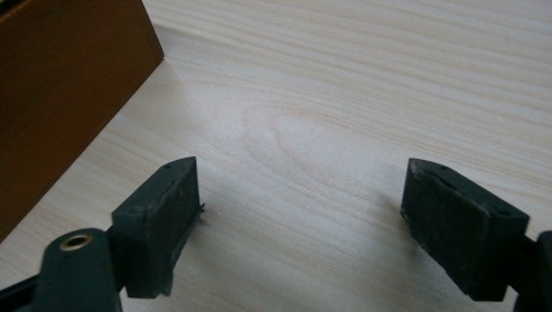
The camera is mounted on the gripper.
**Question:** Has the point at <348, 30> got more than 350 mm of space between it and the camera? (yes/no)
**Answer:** no

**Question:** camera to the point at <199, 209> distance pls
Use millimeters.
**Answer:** 101 mm

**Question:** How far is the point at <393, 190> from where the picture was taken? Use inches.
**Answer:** 4 in

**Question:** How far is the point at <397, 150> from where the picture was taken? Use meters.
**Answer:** 0.11 m

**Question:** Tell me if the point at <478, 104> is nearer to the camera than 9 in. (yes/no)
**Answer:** yes

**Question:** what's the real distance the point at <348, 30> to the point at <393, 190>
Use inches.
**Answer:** 4 in

